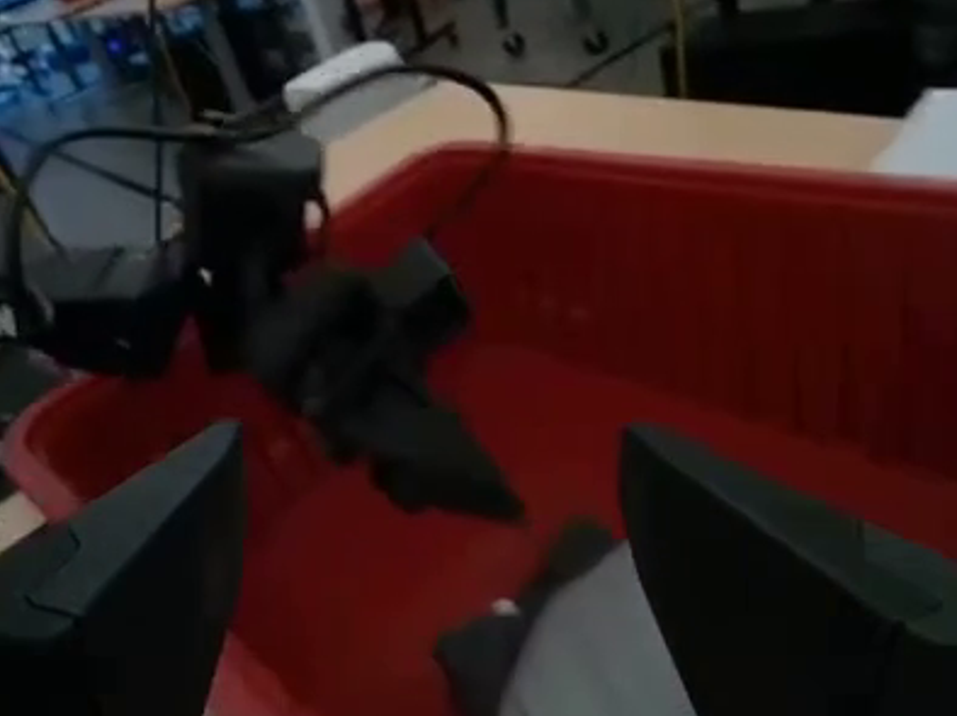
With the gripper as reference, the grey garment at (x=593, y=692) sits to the right.
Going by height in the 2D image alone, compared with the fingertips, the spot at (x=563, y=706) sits lower.
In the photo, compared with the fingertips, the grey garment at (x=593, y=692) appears lower.
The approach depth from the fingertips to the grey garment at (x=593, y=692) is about 19 centimeters.
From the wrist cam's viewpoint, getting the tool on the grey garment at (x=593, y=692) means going down.
